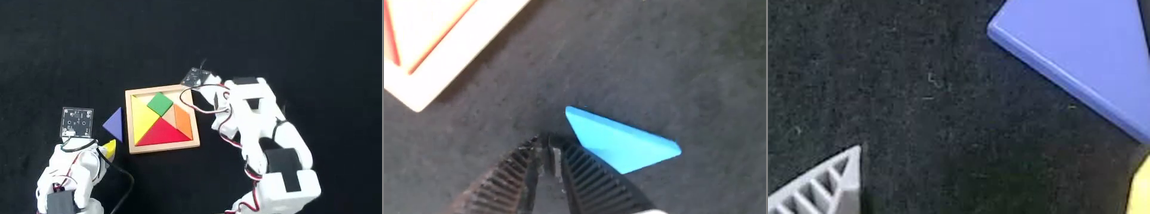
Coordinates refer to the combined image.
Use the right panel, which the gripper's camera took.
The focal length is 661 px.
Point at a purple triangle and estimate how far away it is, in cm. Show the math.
Position in the image: (1088, 24)
Opposite edges: (994, 42), (1138, 10)
Size in pixels = sqrt((1138 - 994)**2 + (42 - 10)**2) = 148 px
Actual size ~ 3.3 cm
Distance = focal length * actual size / size in pixels = 661 * 3.3 / 148 = 14.7 cm
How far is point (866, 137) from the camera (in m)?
0.156
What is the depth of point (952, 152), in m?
0.151
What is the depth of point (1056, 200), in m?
0.145
